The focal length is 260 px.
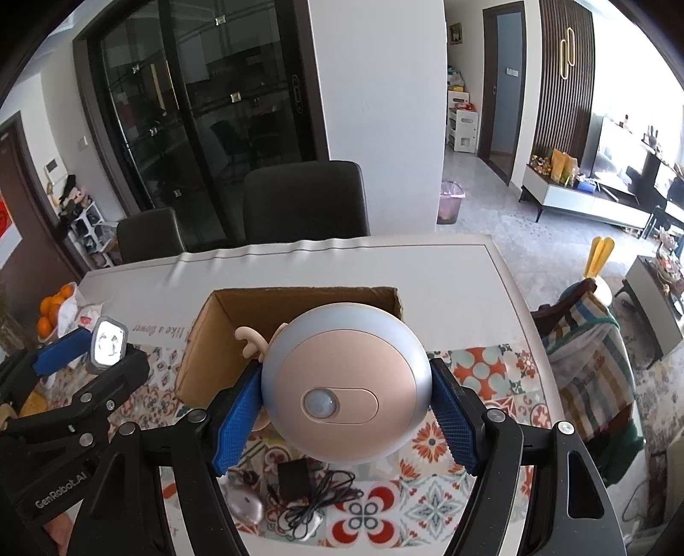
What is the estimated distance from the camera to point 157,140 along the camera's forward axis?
116.2 cm

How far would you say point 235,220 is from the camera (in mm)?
1642

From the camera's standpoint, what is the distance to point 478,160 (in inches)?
108.31

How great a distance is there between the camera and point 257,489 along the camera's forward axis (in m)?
0.27

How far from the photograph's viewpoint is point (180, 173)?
137.4cm

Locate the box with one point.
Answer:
(210, 342)

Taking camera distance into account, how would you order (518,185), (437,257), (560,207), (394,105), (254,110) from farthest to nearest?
1. (518,185)
2. (560,207)
3. (254,110)
4. (394,105)
5. (437,257)

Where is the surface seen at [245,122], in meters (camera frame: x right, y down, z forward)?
(-0.550, -0.938, 1.142)

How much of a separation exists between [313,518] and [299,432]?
252mm

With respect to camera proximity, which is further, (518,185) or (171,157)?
(518,185)

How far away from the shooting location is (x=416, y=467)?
279mm

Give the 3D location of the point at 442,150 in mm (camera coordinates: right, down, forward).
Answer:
(500, -748, 1160)

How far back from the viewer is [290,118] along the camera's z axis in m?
1.14

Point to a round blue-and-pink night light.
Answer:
(344, 385)

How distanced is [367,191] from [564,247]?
66.03 inches

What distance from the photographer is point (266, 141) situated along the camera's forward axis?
4.065ft

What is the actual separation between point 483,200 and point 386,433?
2493mm

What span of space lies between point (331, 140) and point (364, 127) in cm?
17.6

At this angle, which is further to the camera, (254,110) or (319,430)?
(254,110)
